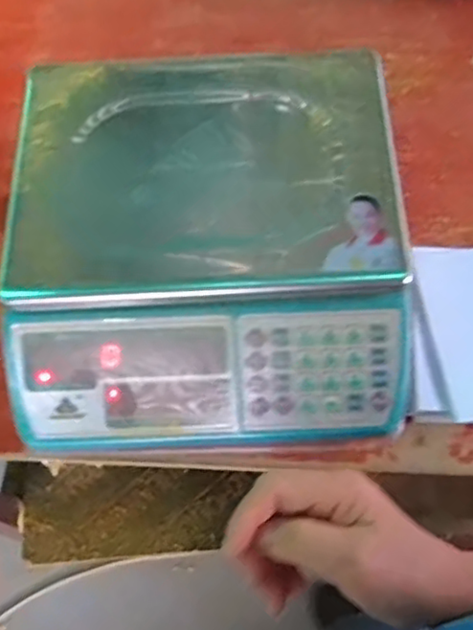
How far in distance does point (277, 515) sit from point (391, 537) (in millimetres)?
63

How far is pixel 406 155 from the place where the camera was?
2.070ft

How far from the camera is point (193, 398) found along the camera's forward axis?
19.26 inches

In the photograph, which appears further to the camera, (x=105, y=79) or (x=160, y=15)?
(x=160, y=15)

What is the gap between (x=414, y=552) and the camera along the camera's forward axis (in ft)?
1.121

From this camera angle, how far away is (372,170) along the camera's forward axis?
51.5 cm

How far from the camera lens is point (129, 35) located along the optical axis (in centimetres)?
72.6

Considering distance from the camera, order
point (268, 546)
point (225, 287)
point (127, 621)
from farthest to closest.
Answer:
point (127, 621) → point (225, 287) → point (268, 546)

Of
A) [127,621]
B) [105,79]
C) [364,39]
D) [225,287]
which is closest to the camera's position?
[225,287]

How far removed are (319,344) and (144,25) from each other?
452 millimetres

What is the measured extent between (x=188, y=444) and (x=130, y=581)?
0.884 meters

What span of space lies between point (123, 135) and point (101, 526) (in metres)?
0.697

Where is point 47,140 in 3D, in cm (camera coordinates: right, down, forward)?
(-14.8, -13.7, 52.5)

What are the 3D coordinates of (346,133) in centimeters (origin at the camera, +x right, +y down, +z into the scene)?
(8.7, -14.4, 51.8)

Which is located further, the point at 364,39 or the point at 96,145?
the point at 364,39

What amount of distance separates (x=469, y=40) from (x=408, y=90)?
114 mm

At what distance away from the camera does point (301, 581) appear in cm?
36.3

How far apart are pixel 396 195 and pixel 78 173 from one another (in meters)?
0.243

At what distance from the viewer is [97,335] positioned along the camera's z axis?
485mm

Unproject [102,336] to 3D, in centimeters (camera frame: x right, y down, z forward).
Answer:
(-9.8, 1.6, 48.6)

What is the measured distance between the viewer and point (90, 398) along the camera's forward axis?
0.490 metres

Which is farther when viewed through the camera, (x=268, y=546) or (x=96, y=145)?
(x=96, y=145)

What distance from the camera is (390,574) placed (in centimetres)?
33.0
